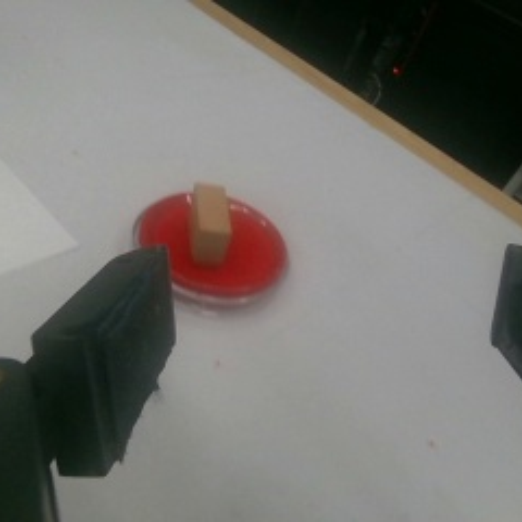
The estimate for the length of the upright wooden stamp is 4 cm.
